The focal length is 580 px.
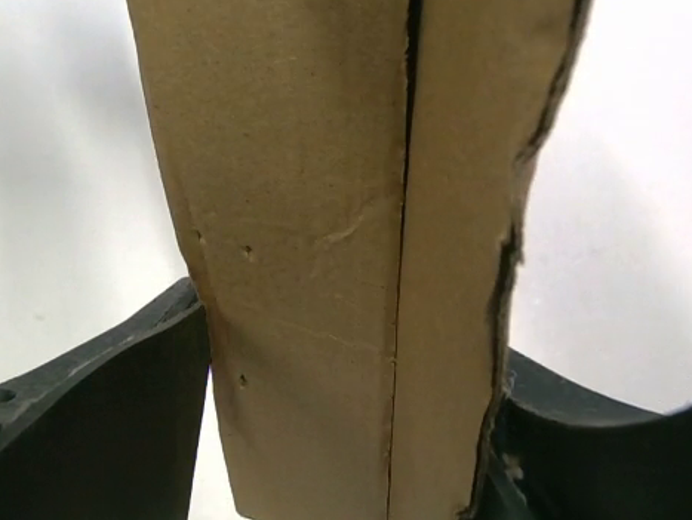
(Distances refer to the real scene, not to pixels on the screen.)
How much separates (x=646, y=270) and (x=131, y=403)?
27.9cm

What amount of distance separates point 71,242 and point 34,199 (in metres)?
0.05

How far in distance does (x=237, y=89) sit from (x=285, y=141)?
0.034 feet

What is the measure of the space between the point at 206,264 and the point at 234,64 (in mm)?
41

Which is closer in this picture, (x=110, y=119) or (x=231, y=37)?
(x=231, y=37)

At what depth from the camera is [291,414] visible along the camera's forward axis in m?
0.13

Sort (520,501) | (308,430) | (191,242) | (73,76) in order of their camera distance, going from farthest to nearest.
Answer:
(73,76) → (308,430) → (191,242) → (520,501)

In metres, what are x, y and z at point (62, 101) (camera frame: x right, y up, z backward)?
(-0.193, 0.108, -0.386)

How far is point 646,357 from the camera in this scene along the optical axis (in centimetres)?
28.4

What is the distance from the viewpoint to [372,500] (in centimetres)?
13.9

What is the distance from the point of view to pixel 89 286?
0.34 metres

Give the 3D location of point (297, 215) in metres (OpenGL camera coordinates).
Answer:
(-0.008, 0.007, -0.097)

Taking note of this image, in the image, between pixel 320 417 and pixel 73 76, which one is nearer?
pixel 320 417

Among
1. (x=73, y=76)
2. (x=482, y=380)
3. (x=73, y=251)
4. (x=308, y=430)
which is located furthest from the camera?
(x=73, y=76)

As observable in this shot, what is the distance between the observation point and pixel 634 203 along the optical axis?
30.7 cm

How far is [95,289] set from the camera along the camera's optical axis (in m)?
0.34

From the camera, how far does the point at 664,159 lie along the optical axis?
1.025 feet

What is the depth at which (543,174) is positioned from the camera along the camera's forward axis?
0.32 m

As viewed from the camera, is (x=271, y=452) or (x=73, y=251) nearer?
(x=271, y=452)

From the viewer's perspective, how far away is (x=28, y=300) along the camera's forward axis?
1.125 feet

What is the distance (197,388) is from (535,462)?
0.275 feet

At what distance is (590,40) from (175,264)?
0.28 m

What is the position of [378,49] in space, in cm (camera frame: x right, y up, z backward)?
(0.4, 2.8, -7.6)
